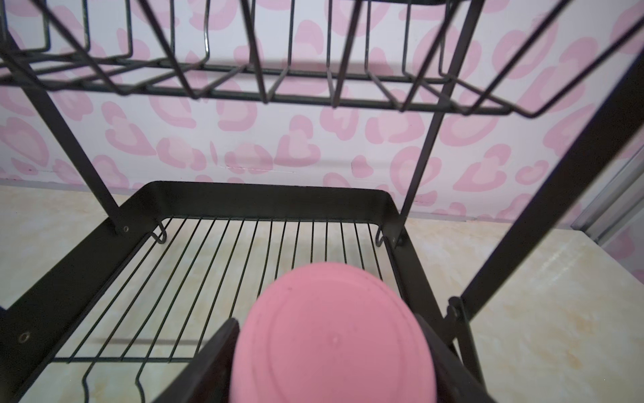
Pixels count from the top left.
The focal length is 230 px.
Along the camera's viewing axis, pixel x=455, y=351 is 134 millimetres out.
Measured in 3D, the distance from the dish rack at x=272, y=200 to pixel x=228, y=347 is 201 millimetres.
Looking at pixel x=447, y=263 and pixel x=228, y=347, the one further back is pixel x=447, y=263.
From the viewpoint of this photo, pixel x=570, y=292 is 255 millimetres away.
